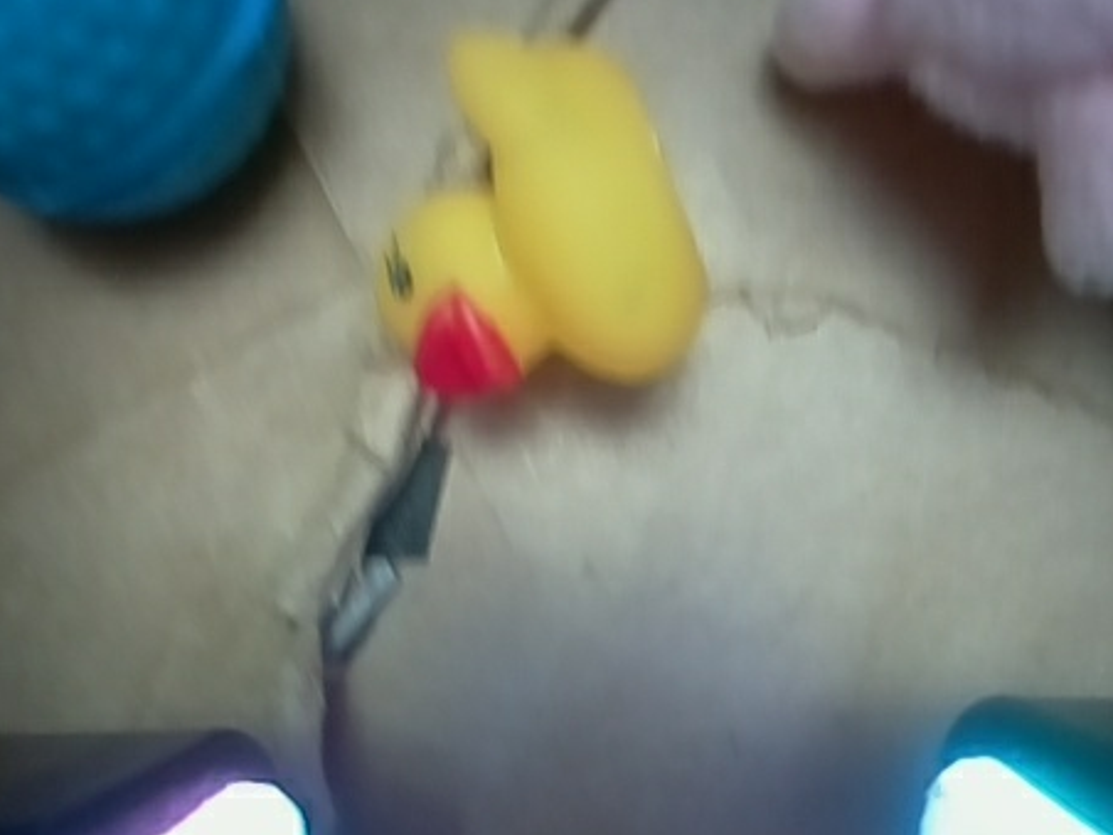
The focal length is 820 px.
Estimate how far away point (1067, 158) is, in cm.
6.6
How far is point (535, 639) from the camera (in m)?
0.089
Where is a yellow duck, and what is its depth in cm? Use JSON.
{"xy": [572, 259], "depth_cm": 7.4}
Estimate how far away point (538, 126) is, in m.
0.075
